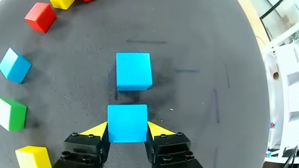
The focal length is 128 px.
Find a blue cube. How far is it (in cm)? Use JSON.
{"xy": [127, 123], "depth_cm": 9.2}
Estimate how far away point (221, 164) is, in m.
0.120
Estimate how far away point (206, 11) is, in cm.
18.4
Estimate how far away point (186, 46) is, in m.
0.156
